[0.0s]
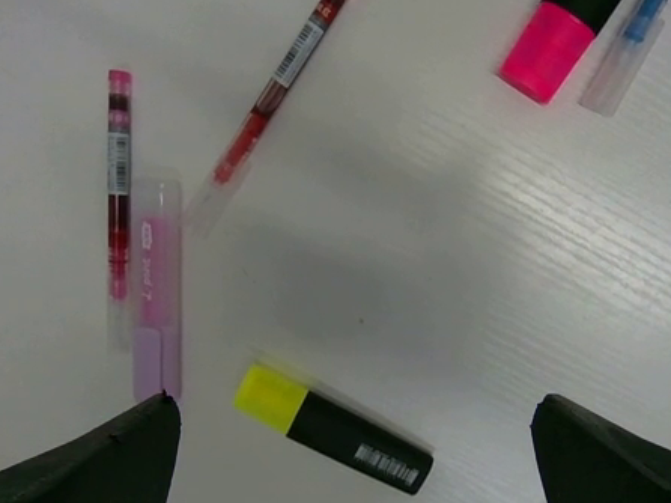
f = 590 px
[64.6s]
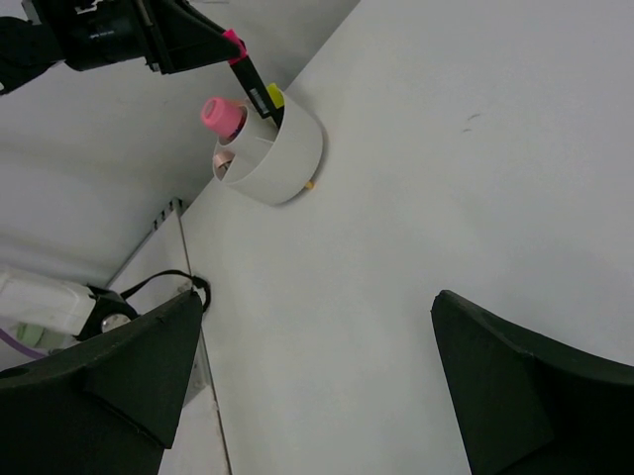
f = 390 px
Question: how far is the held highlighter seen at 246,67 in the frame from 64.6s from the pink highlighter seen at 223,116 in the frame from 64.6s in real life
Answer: roughly 6.4 cm

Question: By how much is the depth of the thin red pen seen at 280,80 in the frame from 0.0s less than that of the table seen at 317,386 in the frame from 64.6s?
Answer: 16.1 cm

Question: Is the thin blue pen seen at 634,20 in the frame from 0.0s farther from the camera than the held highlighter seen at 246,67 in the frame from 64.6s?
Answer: no

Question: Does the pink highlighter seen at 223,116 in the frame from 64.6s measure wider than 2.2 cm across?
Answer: yes

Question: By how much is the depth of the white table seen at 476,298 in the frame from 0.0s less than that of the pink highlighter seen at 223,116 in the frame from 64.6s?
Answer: 19.2 cm

